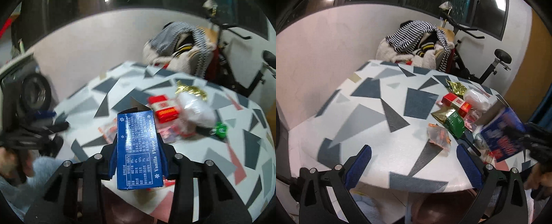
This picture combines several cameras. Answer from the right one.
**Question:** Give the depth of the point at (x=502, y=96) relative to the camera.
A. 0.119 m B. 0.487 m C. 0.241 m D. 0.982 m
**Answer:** D. 0.982 m

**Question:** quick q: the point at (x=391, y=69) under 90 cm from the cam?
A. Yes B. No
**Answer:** A. Yes

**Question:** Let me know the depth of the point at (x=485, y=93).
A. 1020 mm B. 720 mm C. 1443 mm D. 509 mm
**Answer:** D. 509 mm

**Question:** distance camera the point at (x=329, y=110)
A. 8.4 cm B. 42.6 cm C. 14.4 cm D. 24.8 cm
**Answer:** D. 24.8 cm

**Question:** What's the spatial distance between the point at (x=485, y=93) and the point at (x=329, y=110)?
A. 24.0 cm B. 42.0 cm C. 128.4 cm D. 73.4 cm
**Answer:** D. 73.4 cm

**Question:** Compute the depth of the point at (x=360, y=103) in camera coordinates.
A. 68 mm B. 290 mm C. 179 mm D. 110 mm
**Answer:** B. 290 mm

